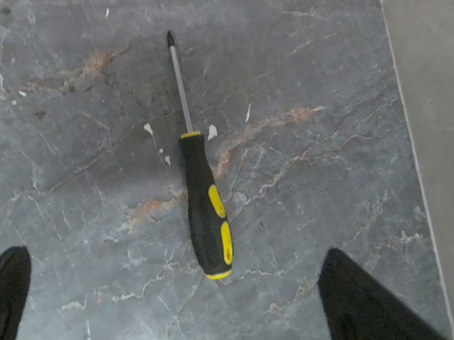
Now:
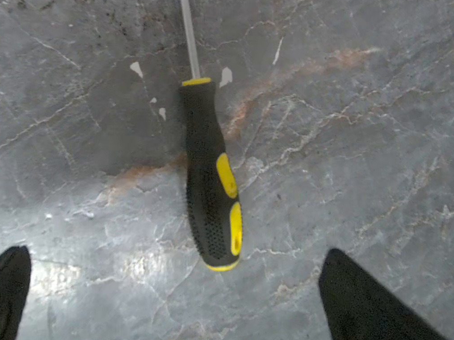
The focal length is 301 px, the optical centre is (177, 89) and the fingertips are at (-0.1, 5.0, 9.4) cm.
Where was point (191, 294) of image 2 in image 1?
[197, 311]
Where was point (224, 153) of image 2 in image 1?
[214, 185]
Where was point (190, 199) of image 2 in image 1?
[191, 223]
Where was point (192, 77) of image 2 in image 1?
[188, 132]
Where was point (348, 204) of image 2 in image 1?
[319, 230]
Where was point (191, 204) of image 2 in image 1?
[192, 226]
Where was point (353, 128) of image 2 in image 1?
[313, 167]
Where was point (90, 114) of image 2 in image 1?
[116, 162]
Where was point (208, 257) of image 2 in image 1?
[207, 266]
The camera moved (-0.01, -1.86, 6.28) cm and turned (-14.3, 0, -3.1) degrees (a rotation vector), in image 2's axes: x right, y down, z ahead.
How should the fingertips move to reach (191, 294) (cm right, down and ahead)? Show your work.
In image 1: (197, 311)
Lens distortion: small
Corrected for the turn = (197, 311) rotated by (14.3, 0, 3.1) degrees = (186, 212)
Parallax in y = 212 - 294 = -82 px
Pixels from centre = 212 - 89 = 123 px
Depth = (focal length × move down - pixels from centre × move ahead) / parallax = (301 × (-1.86) - 123 × 6.28) / (-82) = (-559.86 - 772.44) / (-82) = -1332.3 / (-82) = 16.2 cm
Right of the camera ≈ 0.8 cm
Down from the camera ≈ 10.4 cm
Offset = (right, down, depth) - fingertips = (0.8, 10.4, 16.2) - (-0.1, 5.0, 9.4) = (0.9, 5.4, 6.8) cm
Would closing now pinch that exact spot? no
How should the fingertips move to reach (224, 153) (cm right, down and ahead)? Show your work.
In image 1: (214, 185)
Lens distortion: small, but non-square pixels can throw off triangulation
Estimated depth ≈ 14.2 cm
Right of the camera ≈ 2.2 cm
Down from the camera ≈ 2.8 cm
Offset = (right, down, depth) - fingertips = (2.2, 2.8, 14.2) - (-0.1, 5.0, 9.4) = (2.3, -2.2, 4.8) cm
Would closing now pinch that exact spot? no
